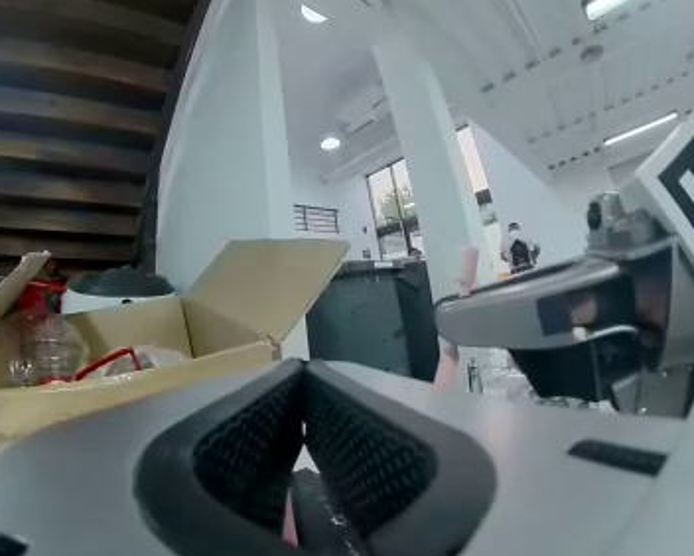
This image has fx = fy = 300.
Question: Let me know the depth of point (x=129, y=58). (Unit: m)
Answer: It's about 1.031 m away.

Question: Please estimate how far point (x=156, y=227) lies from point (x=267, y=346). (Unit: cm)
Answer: They're about 213.0 cm apart.

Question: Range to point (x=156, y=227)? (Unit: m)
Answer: Somewhere near 2.049 m.

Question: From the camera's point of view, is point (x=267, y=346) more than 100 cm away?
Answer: No.

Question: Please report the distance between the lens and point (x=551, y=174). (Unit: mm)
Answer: Depth: 5232 mm.

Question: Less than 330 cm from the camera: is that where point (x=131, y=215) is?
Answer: Yes.

